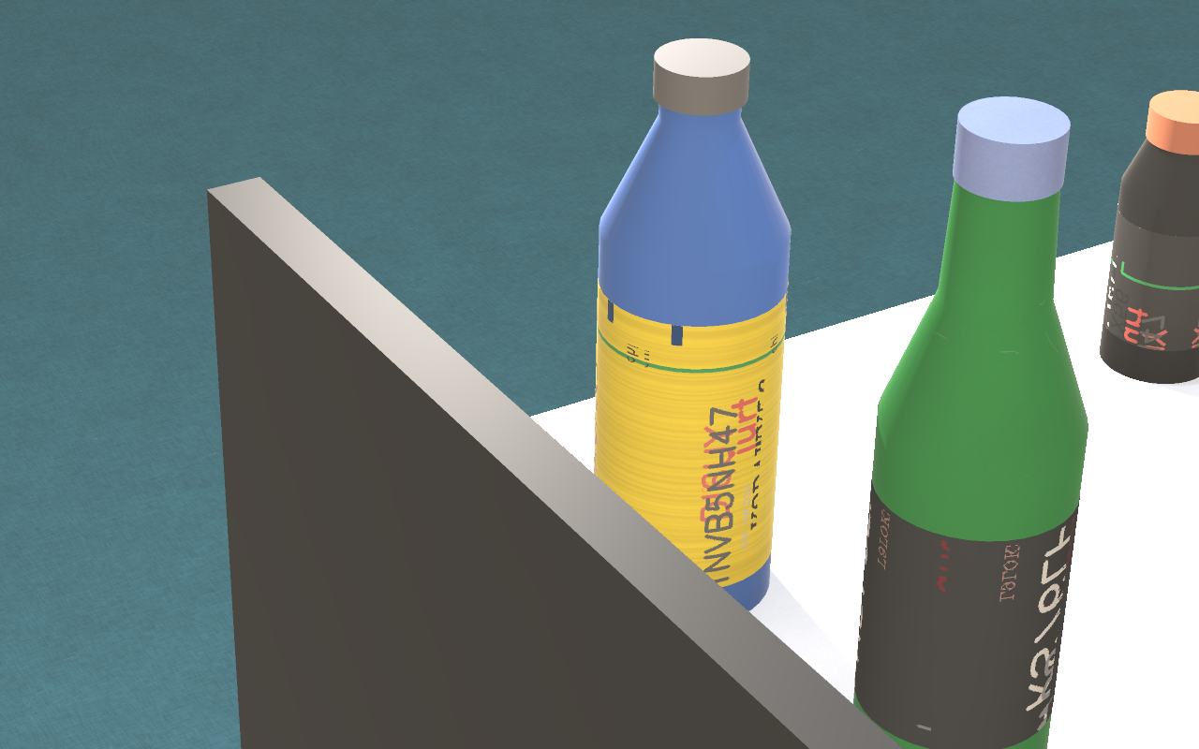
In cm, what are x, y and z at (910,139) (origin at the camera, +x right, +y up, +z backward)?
(38.3, 28.9, -332.8)

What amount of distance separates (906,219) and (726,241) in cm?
232.1

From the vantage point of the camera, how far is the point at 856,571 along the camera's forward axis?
3.108 ft

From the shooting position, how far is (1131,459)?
1.015 m

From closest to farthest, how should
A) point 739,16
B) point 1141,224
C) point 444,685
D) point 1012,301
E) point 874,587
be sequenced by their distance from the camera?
point 1012,301, point 874,587, point 444,685, point 1141,224, point 739,16

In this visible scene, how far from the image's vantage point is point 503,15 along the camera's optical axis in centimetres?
364.1

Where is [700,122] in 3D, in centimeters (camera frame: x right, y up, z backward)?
(3.1, 7.8, -84.1)

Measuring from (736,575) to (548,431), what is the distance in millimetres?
138

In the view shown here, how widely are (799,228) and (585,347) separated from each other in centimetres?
37.4

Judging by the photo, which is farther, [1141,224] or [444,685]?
[1141,224]

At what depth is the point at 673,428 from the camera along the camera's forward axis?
877 mm

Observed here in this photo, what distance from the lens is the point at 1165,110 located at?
3.357 feet

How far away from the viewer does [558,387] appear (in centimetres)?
280.0

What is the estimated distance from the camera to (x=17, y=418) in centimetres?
272.8

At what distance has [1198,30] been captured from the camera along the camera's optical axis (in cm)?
364.1

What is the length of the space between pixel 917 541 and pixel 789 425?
0.266 meters

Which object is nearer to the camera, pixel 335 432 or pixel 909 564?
pixel 909 564
